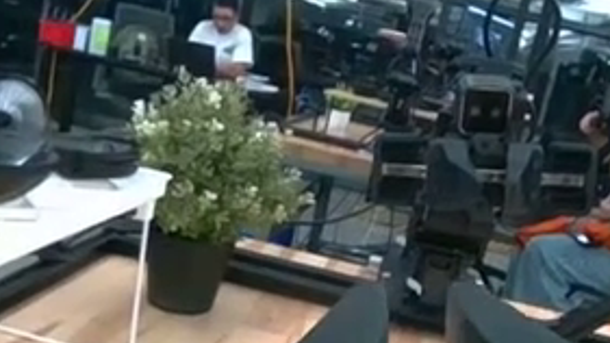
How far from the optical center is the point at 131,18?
4172 millimetres

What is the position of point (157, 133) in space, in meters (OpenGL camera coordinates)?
(-0.123, 0.031, -0.604)

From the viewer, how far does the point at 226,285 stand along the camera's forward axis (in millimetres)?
763

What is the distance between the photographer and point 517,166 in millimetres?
577

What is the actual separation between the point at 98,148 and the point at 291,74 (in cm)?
402.2

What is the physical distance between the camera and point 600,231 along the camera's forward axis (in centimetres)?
209.3

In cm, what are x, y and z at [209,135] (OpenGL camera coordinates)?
(-8.0, 3.0, -60.7)

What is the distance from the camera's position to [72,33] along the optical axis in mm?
4214

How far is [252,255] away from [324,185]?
1898 millimetres

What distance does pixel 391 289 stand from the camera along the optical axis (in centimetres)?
77.3

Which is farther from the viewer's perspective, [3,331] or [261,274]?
[261,274]

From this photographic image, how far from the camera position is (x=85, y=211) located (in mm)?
421

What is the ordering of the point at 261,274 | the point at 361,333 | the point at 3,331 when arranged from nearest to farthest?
the point at 361,333, the point at 3,331, the point at 261,274

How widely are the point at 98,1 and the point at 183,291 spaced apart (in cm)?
423.2

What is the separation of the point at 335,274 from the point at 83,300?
0.958 ft

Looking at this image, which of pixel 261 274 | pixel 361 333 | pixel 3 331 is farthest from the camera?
pixel 261 274

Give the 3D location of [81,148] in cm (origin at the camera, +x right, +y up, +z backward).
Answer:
(-15.0, 1.5, -48.8)

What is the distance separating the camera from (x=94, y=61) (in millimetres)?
4224

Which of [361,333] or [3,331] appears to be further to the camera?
[3,331]

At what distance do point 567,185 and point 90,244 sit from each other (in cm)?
48.6

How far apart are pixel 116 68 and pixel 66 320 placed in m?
3.77

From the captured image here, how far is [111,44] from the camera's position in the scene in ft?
13.72
